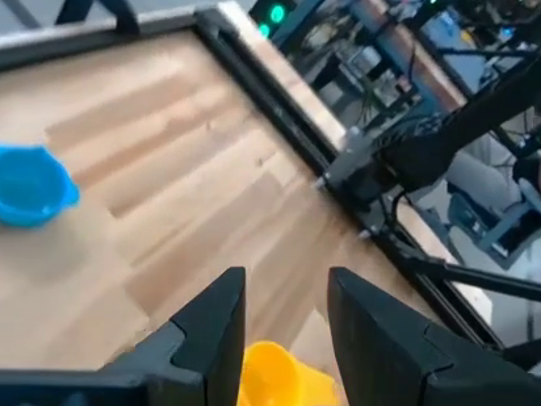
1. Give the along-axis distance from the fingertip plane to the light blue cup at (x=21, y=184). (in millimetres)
244 millimeters ahead.
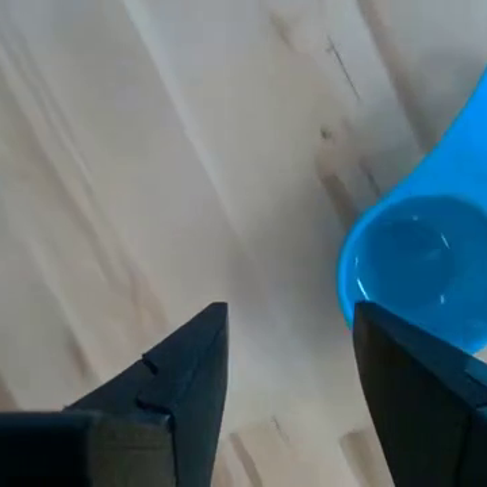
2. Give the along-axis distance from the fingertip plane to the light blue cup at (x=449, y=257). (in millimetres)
59 millimeters ahead.
